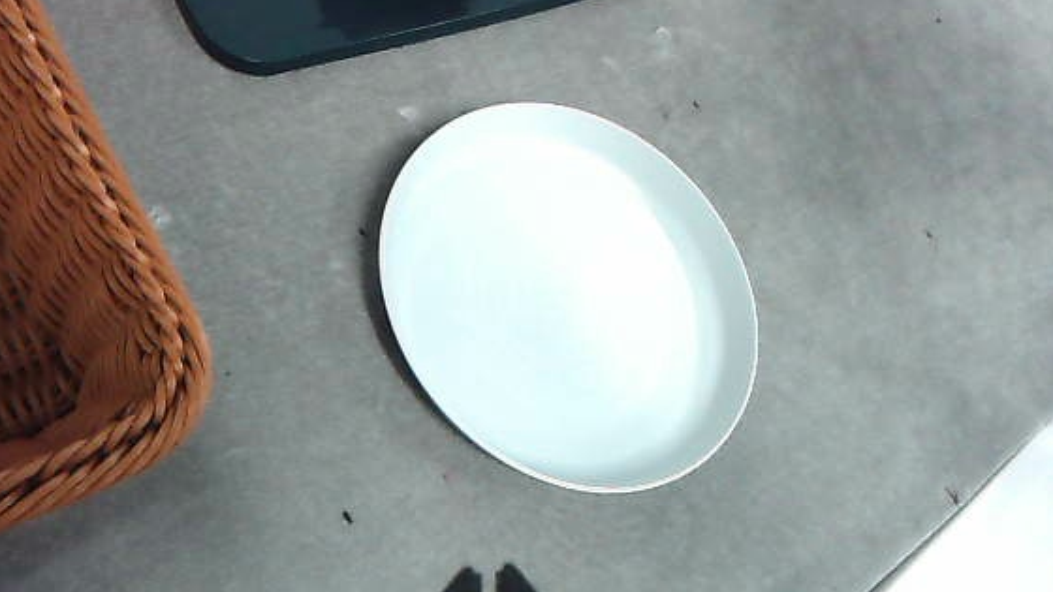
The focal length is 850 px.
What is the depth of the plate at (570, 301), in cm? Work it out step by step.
Real span ≈ 18.7 cm
Edges: (418, 148), (718, 447)
Apparent span = √((718 − 418)² + (447 − 148)²) = 424 px
Depth = focal length × real span ÷ apparent span = 850 × 18.7 ÷ 424 = 37.5 cm
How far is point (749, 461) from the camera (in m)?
0.406
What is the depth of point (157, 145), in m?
0.345
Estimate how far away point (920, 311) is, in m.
0.486
